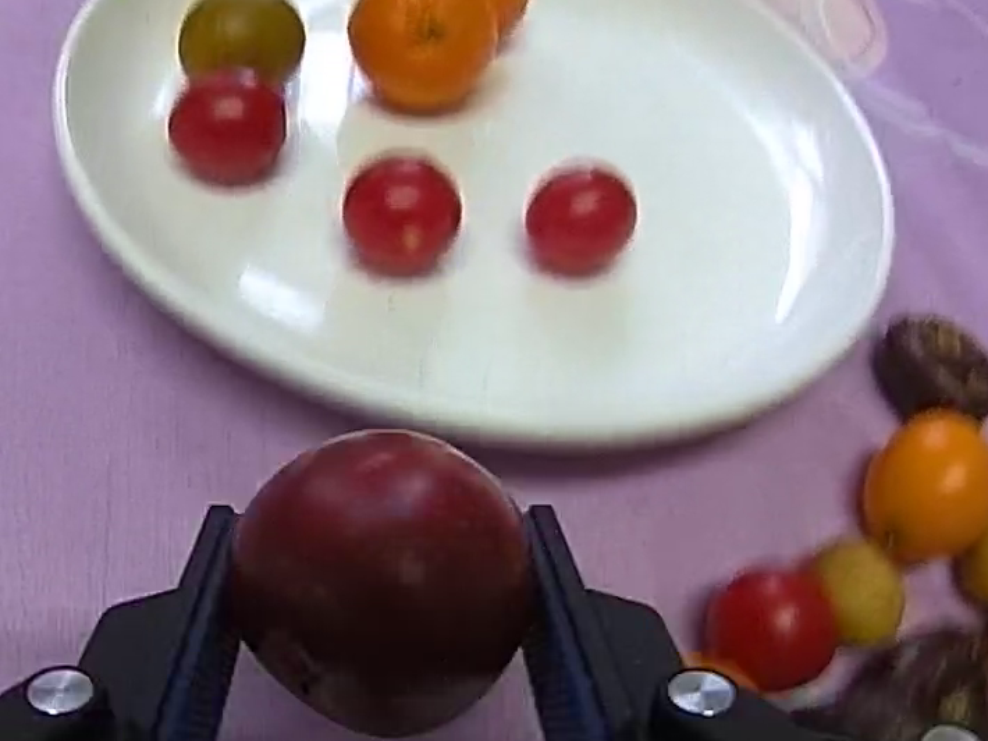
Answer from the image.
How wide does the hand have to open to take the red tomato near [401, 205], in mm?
I'd put it at 30 millimeters.
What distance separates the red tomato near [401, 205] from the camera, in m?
0.208 meters or so.
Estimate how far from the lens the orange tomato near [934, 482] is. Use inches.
It's roughly 7.0 inches from the lens.
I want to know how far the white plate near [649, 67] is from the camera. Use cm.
Estimated at 30.1 centimeters.
